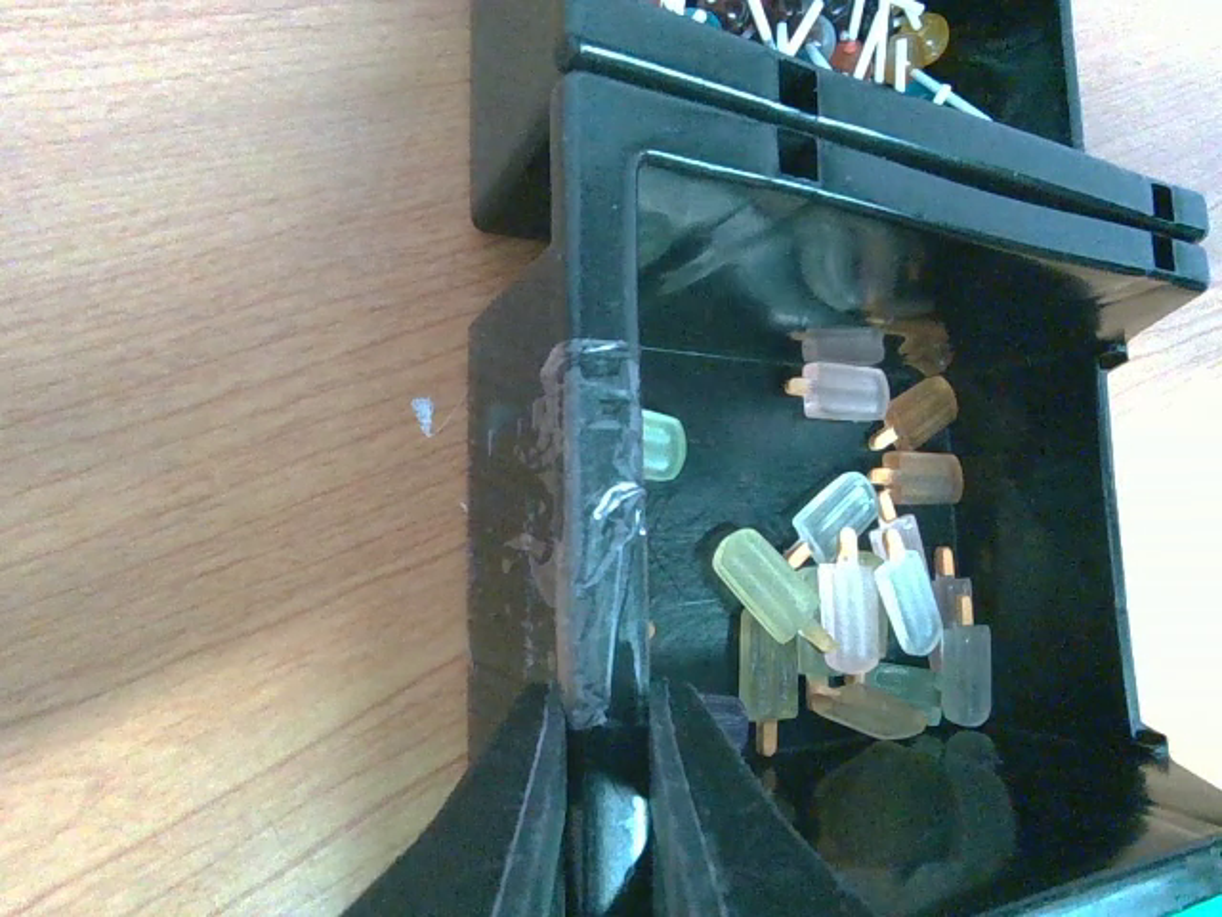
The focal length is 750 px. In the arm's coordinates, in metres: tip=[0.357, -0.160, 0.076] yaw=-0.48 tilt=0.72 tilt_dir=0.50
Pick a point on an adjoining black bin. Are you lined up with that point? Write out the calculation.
Adjoining black bin: at (1007, 58)
Where the gripper would land if lowered vertically: (609, 731)
Offset right in the picture ≈ 0.144 m
Offset up in the picture ≈ 0.166 m
Picture right, in the arm's axes = (cos(yaw), sin(yaw)) = (cos(-0.48), sin(-0.48)) = (0.887, -0.462)
Picture up, in the arm's axes = (-sin(yaw), cos(yaw)) = (0.462, 0.887)
Move = offset right · picture right + offset up · picture up = 0.144 · (0.887, -0.462) + 0.166 · (0.462, 0.887) = (0.204, 0.081) m
New position = tip + move = (0.357, -0.160) + (0.204, 0.081) = (0.561, -0.079) m
Distance to move = √(0.204² + 0.081²) = 0.219 m
Lined up (within 0.02 m)? 0.219 ≥ 0.02, so no
